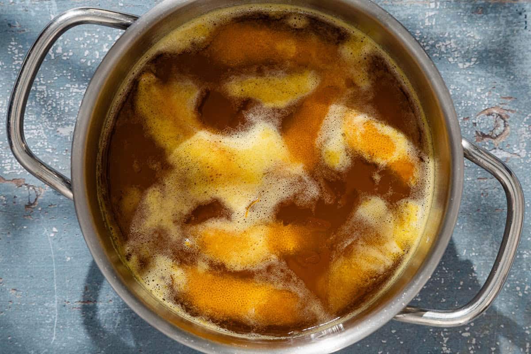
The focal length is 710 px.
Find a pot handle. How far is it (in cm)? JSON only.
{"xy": [28, 81], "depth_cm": 39.5}
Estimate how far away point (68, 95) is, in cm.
46.9
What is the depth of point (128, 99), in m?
0.432
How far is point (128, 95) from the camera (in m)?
0.432
